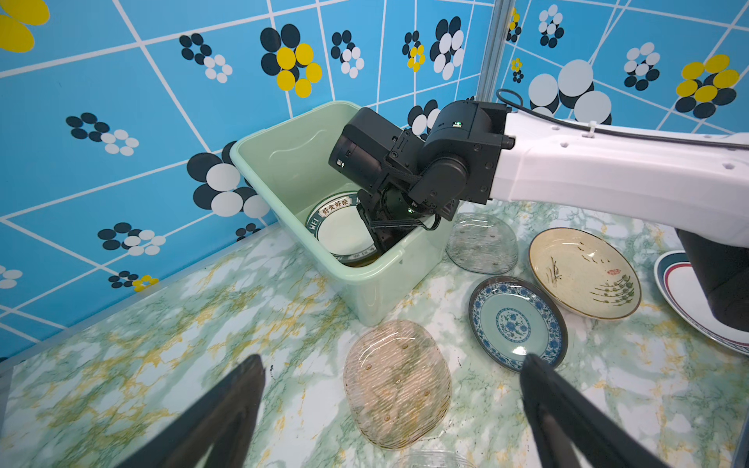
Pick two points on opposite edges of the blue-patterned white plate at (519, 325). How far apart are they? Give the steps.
Physical size ≈ 14.8 cm
Opposite edges: (472, 329), (561, 316)
Size in the image = sqrt((561 - 472)^2 + (329 - 316)^2) = 90 px
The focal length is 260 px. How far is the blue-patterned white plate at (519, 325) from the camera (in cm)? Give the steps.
Depth = focal length * physical size / size in the image = 260 * 14.8 / 90 = 42.8 cm
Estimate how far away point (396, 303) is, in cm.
44.0
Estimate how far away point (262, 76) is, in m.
0.454
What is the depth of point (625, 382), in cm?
37.8
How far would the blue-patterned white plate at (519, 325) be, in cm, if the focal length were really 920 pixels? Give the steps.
Depth = focal length * physical size / size in the image = 920 * 14.8 / 90 = 151.3 cm
